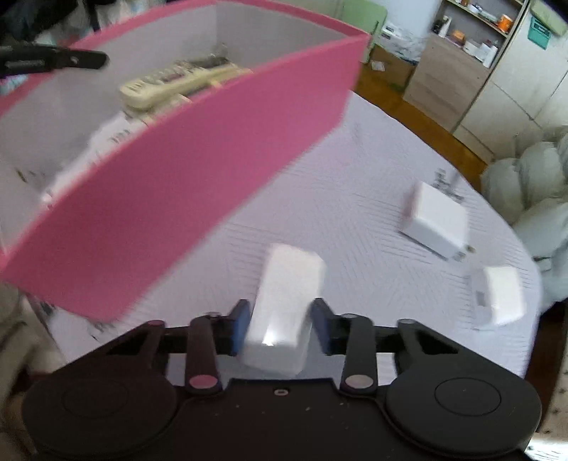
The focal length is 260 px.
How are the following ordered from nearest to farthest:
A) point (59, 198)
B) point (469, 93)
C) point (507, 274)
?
point (59, 198), point (507, 274), point (469, 93)

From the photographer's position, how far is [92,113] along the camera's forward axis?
0.675ft

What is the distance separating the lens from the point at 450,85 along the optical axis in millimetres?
1268

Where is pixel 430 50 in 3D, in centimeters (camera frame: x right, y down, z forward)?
(99.0, -130.3, 118.4)

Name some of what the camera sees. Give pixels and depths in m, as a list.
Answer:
- pale striped cloth [355, 213]: 0.215 m
- white charger block [284, 305]: 0.138 m
- box [185, 177]: 0.121 m

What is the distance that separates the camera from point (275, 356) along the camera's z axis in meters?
0.130

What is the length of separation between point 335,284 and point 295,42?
0.779 feet

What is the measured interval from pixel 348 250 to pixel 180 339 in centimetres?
14.7

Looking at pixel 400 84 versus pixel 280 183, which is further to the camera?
pixel 400 84

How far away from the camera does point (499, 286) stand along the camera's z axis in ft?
0.560

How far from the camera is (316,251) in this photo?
19.6 cm

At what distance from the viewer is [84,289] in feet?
0.338

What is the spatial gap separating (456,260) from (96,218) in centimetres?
26.8

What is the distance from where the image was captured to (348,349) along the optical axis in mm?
73

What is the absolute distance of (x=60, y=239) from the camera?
0.075 m

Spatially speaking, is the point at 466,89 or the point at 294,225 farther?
the point at 466,89

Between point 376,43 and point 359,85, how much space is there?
0.458m

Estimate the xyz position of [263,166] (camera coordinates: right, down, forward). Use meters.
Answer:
(-0.013, -0.058, 0.186)
